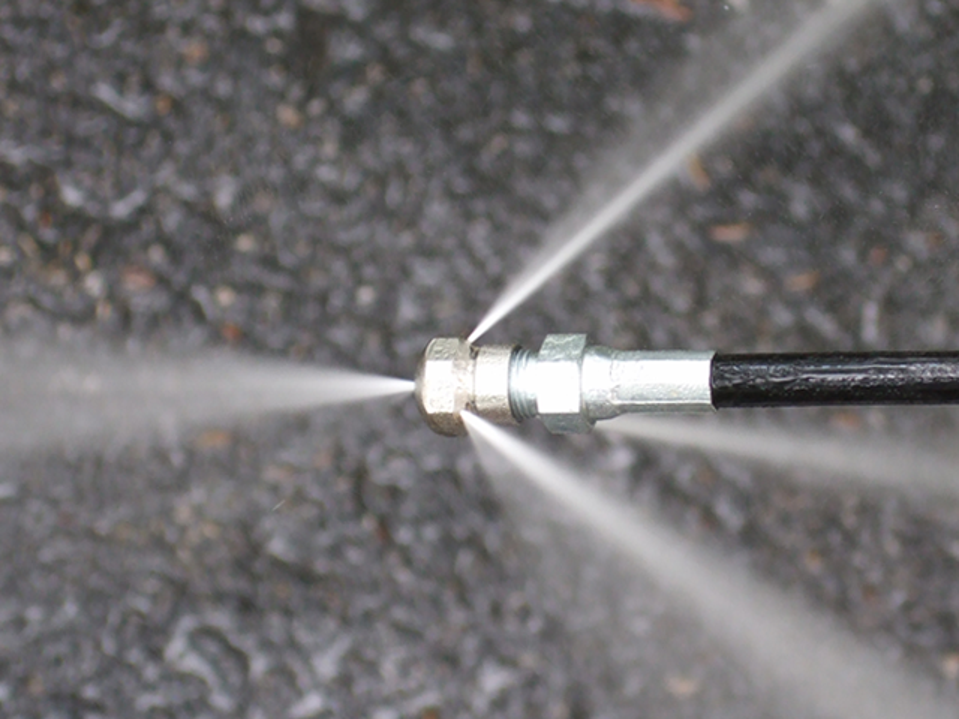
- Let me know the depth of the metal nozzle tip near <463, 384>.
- roughly 12 in
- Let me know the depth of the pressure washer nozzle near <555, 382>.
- roughly 12 in
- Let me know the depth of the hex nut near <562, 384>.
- roughly 12 in
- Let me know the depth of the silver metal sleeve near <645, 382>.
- roughly 12 in
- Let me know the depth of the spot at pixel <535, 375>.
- roughly 12 in
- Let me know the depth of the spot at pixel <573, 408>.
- roughly 12 in
